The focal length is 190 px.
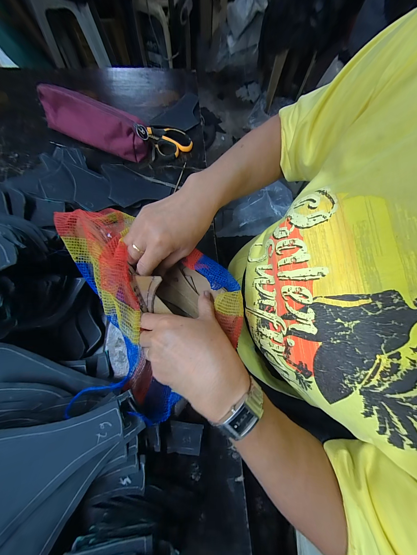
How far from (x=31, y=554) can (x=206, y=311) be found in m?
0.264

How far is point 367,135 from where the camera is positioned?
168 millimetres

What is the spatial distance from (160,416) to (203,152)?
0.488m

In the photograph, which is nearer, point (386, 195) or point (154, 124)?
point (386, 195)

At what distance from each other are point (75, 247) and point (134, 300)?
0.353ft

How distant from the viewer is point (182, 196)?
23.1 cm

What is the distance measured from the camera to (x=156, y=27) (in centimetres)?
127.8

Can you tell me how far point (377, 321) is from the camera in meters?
0.148

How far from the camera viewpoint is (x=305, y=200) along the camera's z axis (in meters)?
0.207

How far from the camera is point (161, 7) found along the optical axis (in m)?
1.197

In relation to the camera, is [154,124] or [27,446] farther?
[154,124]

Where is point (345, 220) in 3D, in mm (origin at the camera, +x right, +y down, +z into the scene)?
(125, -52, 175)

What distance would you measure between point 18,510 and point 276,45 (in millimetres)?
1734

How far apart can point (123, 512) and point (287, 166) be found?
0.479 m

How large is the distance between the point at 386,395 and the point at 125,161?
0.526m

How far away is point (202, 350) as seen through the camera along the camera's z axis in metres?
0.180

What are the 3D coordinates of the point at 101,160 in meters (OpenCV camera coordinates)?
(-0.226, -0.248, 0.403)

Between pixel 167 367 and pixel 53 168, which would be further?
pixel 53 168

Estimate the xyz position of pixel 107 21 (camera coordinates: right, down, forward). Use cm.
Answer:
(-74.2, -188.4, 140.6)

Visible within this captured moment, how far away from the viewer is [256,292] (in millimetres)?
280

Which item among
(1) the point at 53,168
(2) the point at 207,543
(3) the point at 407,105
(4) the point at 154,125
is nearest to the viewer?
(3) the point at 407,105

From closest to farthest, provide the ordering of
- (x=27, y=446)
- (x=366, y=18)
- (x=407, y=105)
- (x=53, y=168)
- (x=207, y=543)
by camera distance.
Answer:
1. (x=407, y=105)
2. (x=27, y=446)
3. (x=207, y=543)
4. (x=53, y=168)
5. (x=366, y=18)

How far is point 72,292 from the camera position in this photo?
26.9cm
